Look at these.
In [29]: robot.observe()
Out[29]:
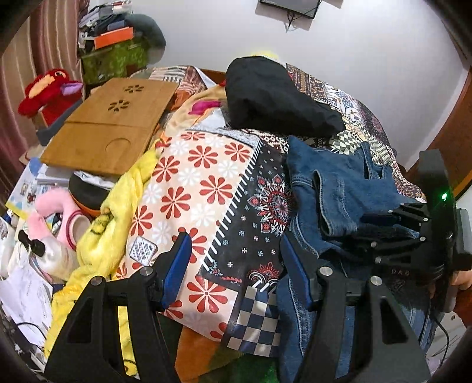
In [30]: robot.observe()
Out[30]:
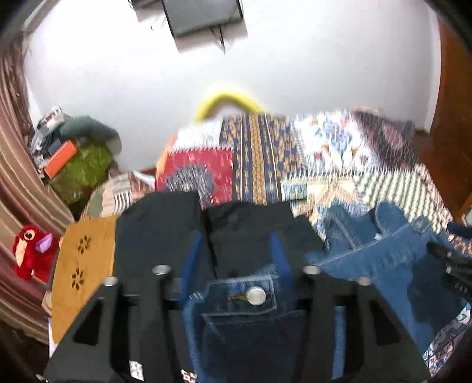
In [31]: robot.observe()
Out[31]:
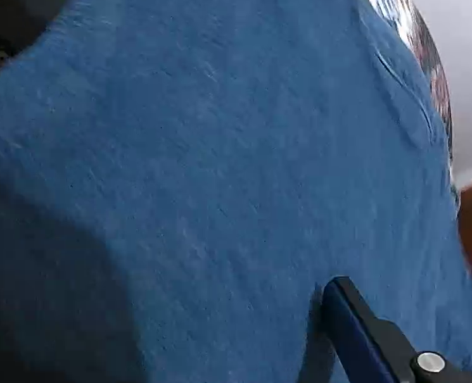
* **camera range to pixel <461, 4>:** 1172 millimetres
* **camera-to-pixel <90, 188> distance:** 75 millimetres
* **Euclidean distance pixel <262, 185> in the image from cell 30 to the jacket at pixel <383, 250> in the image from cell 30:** 252 millimetres
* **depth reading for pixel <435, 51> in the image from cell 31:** 603 millimetres
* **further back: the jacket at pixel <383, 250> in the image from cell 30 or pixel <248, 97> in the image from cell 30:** Pixel <248, 97> in the image from cell 30
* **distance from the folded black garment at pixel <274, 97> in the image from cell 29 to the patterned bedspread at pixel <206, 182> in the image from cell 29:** 211 millimetres
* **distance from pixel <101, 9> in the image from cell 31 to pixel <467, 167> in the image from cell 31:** 2396 millimetres
